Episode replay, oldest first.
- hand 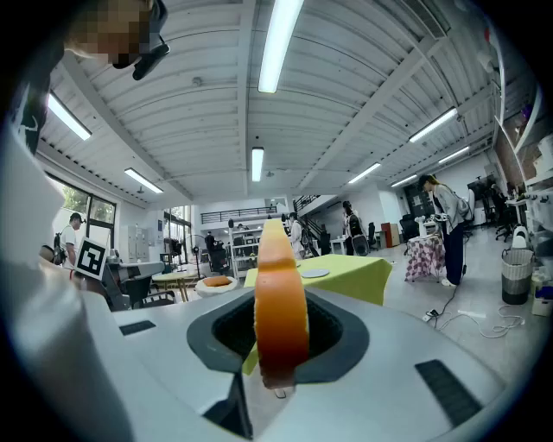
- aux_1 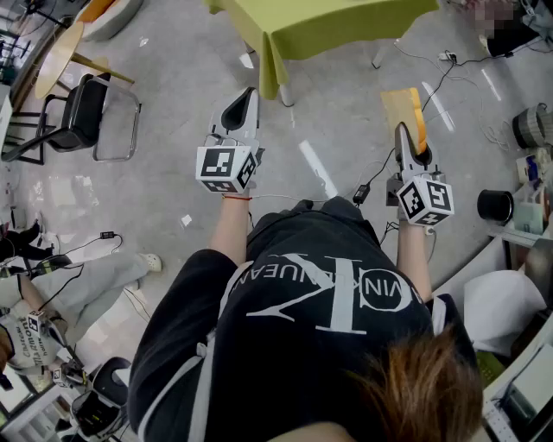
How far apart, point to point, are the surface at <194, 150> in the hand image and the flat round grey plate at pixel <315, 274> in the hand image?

9.6 ft.

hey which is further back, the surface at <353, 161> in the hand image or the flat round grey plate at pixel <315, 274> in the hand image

The surface at <353, 161> in the hand image.

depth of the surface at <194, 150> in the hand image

7.0 ft.

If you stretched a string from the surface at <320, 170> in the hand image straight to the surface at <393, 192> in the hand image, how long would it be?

13.5 ft.

